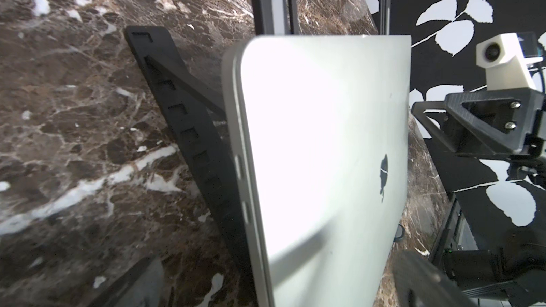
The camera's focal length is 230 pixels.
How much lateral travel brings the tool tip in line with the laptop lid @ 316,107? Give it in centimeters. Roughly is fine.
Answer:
2 centimeters to the right.
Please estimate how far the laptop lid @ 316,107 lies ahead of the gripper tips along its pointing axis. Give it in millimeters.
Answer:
25 millimeters.
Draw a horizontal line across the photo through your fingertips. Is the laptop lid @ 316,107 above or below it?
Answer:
Above.
